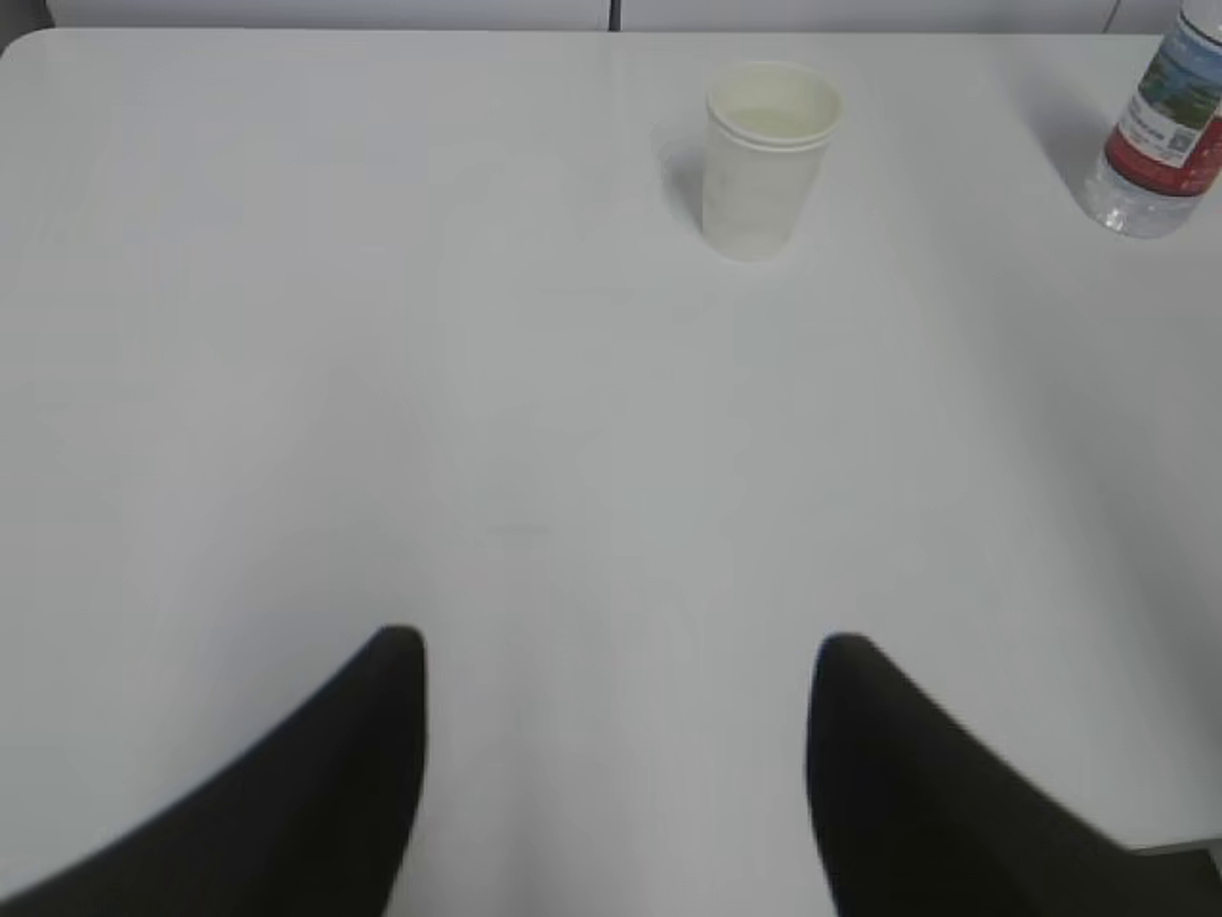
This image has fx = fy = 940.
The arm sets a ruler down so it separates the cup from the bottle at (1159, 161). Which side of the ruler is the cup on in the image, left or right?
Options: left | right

left

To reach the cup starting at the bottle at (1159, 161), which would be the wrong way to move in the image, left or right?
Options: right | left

right

